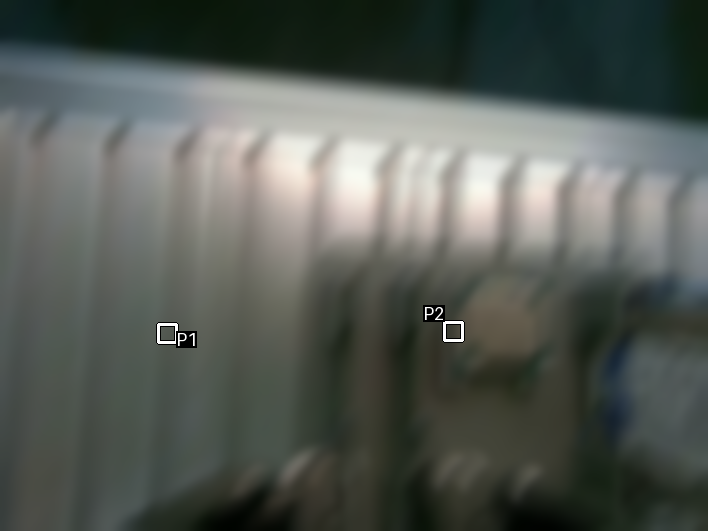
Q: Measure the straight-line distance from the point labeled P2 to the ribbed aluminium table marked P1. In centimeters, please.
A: 16.3 cm.
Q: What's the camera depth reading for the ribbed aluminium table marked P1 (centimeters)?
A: 24.8 cm.
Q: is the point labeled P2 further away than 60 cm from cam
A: No.
